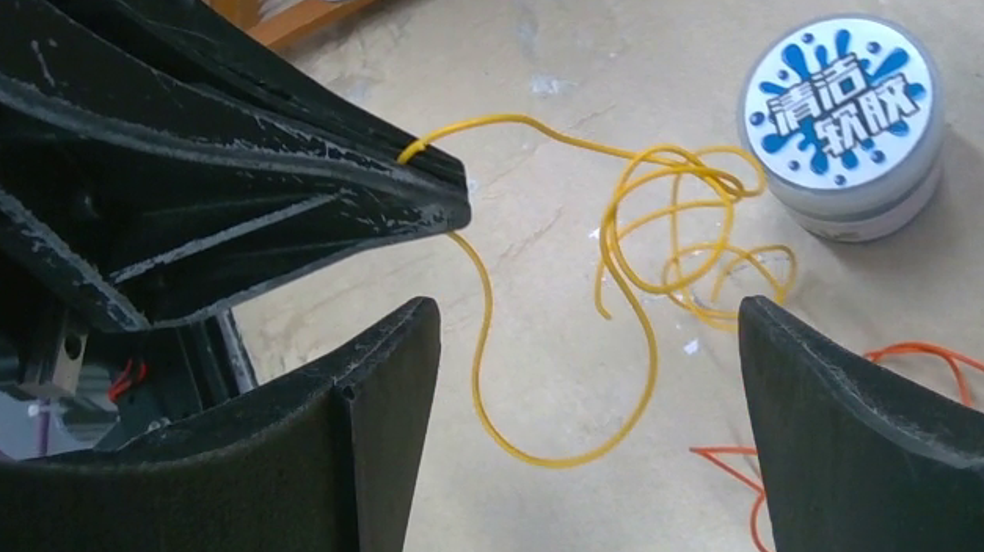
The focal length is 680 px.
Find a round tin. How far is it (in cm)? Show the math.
Location: (843, 93)
Edge pixels: (767, 174), (936, 78)
Apparent size = √((936 - 767)² + (174 - 78)²) = 194 px
Physical size ≈ 5.8 cm
Distance from the camera = focal length · physical size / apparent size = 680 · 5.8 / 194 = 20.3 cm
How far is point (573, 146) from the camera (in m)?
0.342
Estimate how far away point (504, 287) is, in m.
0.344
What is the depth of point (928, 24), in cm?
27.9
